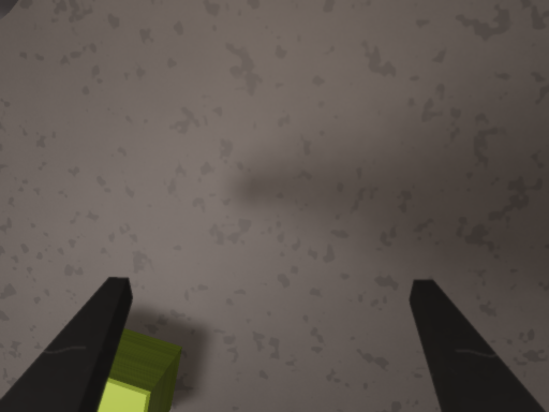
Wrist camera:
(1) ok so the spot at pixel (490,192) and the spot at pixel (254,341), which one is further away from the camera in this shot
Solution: The spot at pixel (254,341).
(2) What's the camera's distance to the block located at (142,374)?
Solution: ~16.6 centimetres.
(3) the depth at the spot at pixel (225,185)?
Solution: ~16.6 centimetres.
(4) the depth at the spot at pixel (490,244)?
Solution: ~15.4 centimetres.
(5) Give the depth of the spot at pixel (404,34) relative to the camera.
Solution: ~14.3 centimetres.
